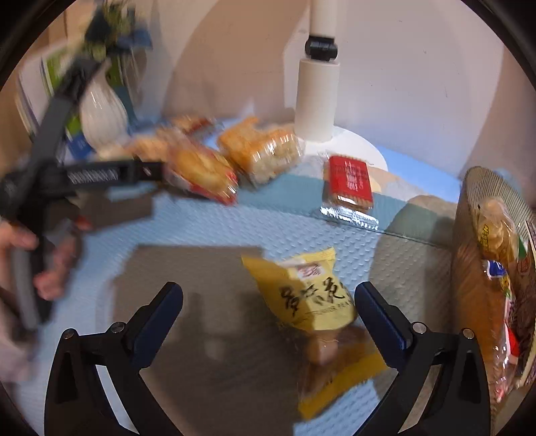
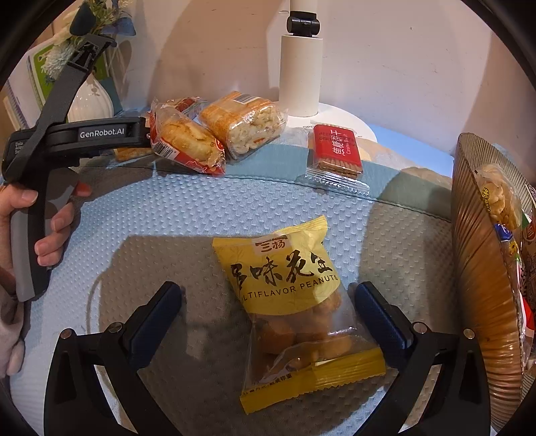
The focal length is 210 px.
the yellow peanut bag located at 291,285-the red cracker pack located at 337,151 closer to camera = The yellow peanut bag
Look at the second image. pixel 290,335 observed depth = 0.071 metres
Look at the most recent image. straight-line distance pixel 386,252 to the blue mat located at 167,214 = 0.149 metres
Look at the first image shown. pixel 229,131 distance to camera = 0.179 metres
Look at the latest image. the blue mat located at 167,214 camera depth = 0.135 metres
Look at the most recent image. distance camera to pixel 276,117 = 0.143 metres
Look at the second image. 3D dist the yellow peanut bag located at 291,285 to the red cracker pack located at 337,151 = 0.099 metres
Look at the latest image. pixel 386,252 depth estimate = 0.112 metres
